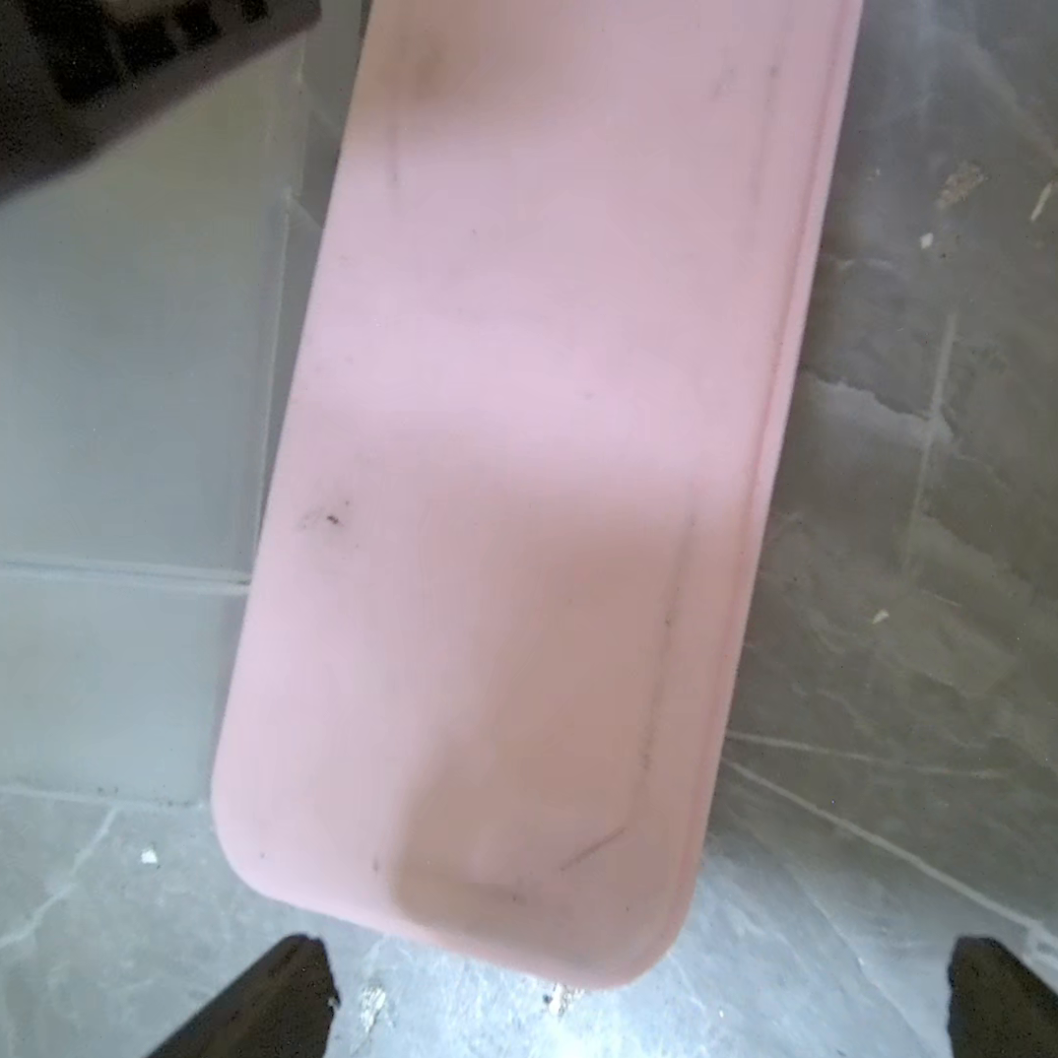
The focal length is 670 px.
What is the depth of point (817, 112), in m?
0.115
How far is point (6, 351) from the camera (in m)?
0.165
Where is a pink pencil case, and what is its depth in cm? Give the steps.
Pixel: (529, 460)
Endpoints: (286, 408), (769, 504)
Size in pixels = √((769 - 286)² + (504 - 408)²) = 492 px
True size ≈ 8.9 cm
Depth = focal length · true size / size in pixels = 670 · 8.9 / 492 = 12.1 cm
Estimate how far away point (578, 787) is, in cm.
11.3
